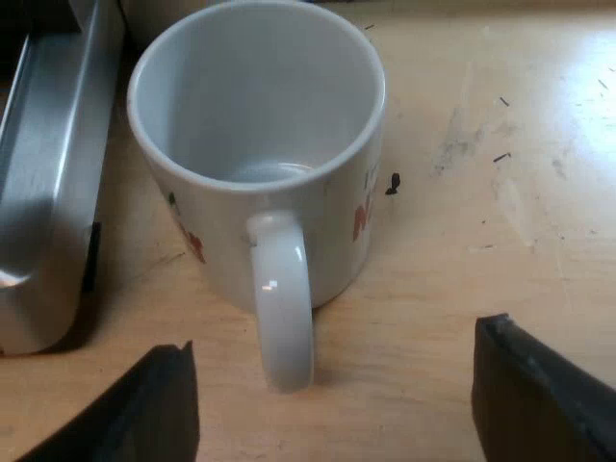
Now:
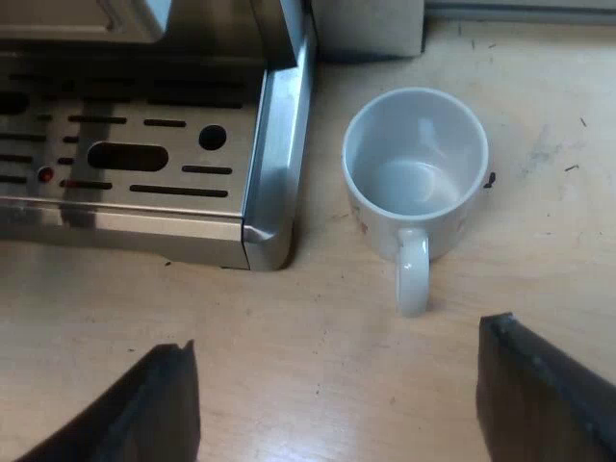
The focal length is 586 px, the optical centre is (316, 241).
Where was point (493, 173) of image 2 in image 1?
[396, 174]
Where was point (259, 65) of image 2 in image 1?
[21, 32]
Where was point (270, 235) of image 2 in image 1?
[24, 278]
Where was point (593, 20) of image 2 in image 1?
out of view
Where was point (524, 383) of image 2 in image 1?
on the gripper
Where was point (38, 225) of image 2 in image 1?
out of view
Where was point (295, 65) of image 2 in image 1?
[81, 31]
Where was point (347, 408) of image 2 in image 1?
out of view
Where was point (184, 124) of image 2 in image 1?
out of view
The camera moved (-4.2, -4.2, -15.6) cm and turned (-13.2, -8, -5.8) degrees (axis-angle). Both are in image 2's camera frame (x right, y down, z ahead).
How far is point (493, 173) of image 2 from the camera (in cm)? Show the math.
In image 1: (396, 174)
Lens distortion: small
With the camera's turn undone = (396, 174) rotated by (13.2, 8, 5.8) degrees = (503, 40)
Disparity in y = 40 - 173 = -133 px
Pixels from centre = 40 - 241 = -201 px
Depth = (focal length * move down - pixels from centre * move ahead) / disparity = (586 * (-4.2) - (-201) * (-15.6)) / (-133) = (-2461.2 - 3135.6) / (-133) = -5596.8 / (-133) = 42.1 cm
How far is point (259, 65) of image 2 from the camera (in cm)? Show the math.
In image 1: (21, 32)
Lens distortion: small
With the camera's turn undone = (21, 32) rotated by (13.2, 8, 5.8) degrees = (119, -146)
Disparity in y = -146 - 65 = -211 px
Pixels from centre = -146 - 241 = -387 px
Depth = (focal length * move down - pixels from centre * move ahead) / disparity = (586 * (-4.2) - (-387) * (-15.6)) / (-211) = (-2461.2 - 6037.2) / (-211) = -8498.4 / (-211) = 40.3 cm
